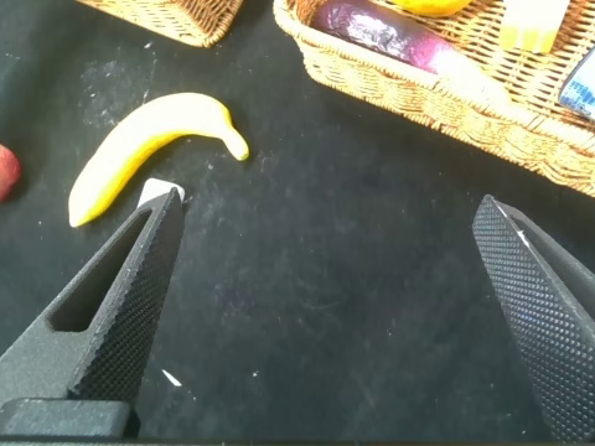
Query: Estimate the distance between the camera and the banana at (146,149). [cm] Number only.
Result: 36.2
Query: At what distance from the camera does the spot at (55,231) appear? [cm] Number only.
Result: 40.5
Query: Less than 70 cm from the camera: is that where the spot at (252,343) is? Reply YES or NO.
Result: YES
